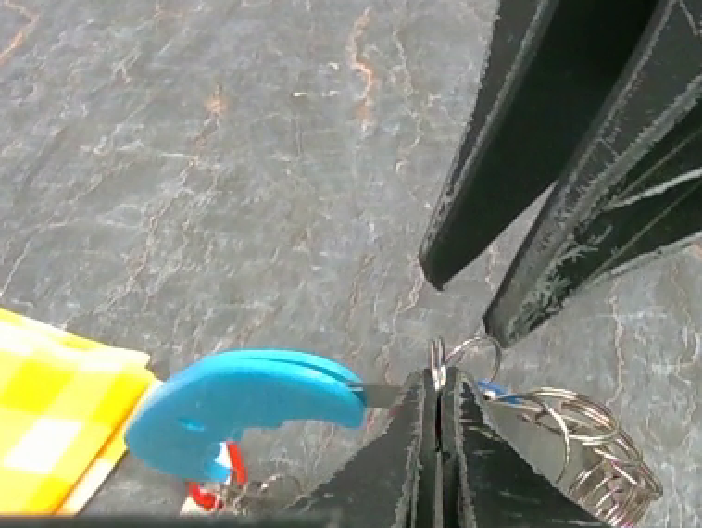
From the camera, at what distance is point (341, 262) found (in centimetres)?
39.8

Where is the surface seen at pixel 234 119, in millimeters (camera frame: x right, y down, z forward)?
(-76, -95, 502)

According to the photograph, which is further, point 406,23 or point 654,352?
point 406,23

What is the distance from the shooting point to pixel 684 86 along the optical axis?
0.128 metres

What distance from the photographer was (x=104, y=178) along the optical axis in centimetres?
45.6

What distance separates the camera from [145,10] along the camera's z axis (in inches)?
24.42

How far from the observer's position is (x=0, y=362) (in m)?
0.348

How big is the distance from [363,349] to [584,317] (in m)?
0.115

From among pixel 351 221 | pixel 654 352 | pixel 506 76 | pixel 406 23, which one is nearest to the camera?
pixel 506 76

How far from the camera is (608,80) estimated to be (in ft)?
0.577

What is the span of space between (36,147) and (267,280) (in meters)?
0.192

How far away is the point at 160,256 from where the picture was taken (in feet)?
1.330

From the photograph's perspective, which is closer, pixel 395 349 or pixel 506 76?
pixel 506 76

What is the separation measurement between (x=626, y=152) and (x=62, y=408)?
27.1cm

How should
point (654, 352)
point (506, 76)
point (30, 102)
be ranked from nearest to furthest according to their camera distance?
point (506, 76), point (654, 352), point (30, 102)

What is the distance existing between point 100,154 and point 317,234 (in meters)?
0.155

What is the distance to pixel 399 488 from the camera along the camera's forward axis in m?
0.087

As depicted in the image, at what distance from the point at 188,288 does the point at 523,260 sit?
0.263m

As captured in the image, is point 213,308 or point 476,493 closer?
point 476,493

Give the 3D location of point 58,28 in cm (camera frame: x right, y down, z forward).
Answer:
(-22.1, -17.9, 59.7)

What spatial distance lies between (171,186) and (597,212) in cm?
34.0

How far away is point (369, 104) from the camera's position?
1.683 feet

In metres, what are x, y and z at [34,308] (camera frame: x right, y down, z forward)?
(-0.154, 0.023, 0.380)
